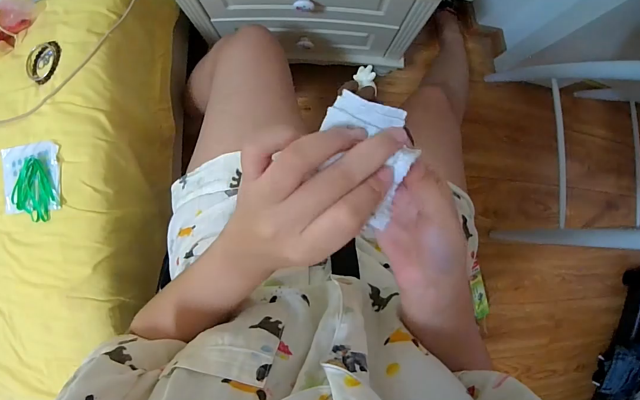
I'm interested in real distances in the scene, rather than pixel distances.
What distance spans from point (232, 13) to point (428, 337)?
25.44 inches

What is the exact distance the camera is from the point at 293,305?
317 millimetres

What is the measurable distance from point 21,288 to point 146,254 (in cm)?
24.4

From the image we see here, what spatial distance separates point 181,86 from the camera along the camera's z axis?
29.58 inches

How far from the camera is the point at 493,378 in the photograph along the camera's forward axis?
27.6 centimetres

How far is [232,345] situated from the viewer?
25.8 centimetres

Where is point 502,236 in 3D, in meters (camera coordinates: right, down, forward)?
(0.546, 0.099, 0.976)

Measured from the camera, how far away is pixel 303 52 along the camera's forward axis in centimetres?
77.7

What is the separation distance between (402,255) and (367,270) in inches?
4.80

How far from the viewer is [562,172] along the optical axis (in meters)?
0.677

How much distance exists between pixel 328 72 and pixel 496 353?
97.1cm

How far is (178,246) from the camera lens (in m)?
0.456

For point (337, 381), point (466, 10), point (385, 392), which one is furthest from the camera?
point (466, 10)

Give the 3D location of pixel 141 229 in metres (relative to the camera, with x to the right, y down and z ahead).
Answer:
(-0.308, 0.050, 0.573)

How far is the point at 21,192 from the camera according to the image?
0.432 m

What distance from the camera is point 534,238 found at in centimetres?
96.2

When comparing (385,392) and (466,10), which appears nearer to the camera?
(385,392)

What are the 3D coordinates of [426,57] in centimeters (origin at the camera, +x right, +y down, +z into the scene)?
(32.4, -41.3, 97.7)

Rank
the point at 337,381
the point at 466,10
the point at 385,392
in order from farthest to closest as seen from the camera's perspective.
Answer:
the point at 466,10 → the point at 385,392 → the point at 337,381

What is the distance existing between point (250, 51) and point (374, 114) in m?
0.375

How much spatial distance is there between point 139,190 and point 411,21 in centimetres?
60.0
